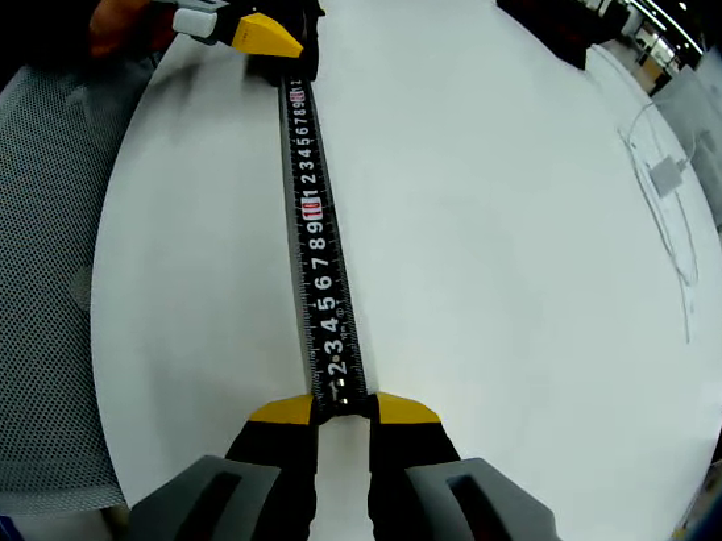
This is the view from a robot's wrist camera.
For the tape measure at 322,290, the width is two centimetres.
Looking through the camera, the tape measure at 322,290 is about twelve centimetres away.
